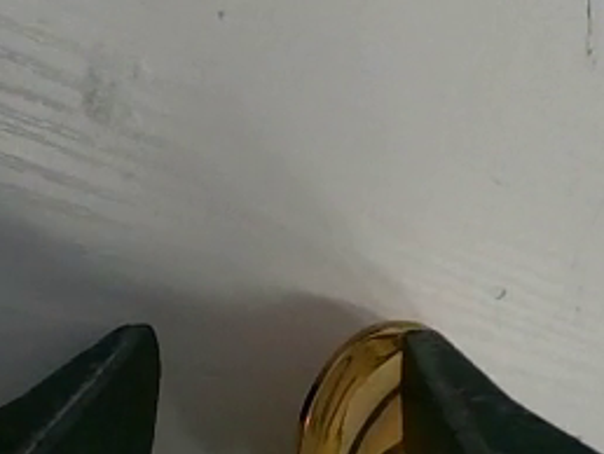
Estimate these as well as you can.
For this image, determine the depth of the surface at (118, 347). Use cm. Round it. Digits only. 13
Which sits closer to the camera, the surface at (401, 108) or the surface at (45, 15), in this frame? surface at (45, 15)
the depth at the surface at (296, 97), in cm? Round it. Digits only. 16
